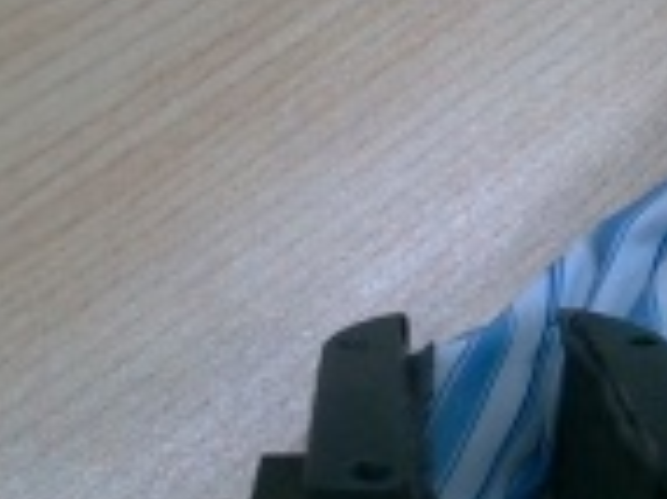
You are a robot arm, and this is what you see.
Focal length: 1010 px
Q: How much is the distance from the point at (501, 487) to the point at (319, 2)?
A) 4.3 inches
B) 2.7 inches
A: B) 2.7 inches
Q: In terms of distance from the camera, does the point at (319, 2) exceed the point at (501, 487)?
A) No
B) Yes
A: B) Yes
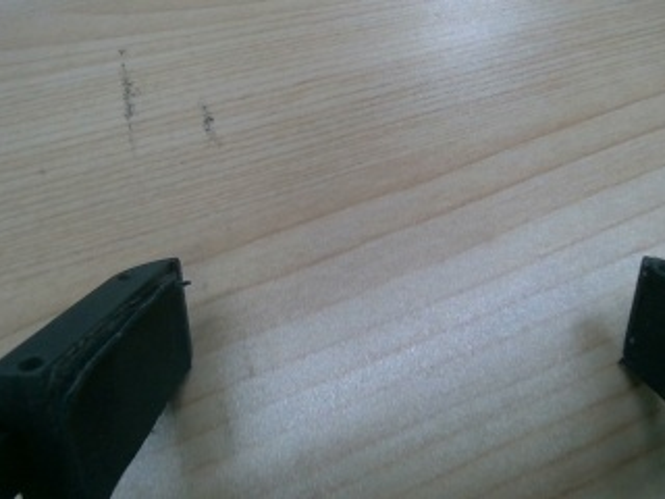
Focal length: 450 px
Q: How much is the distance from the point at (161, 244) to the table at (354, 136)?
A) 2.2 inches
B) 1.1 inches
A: A) 2.2 inches
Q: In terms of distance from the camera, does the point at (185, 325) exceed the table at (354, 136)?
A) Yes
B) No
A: B) No
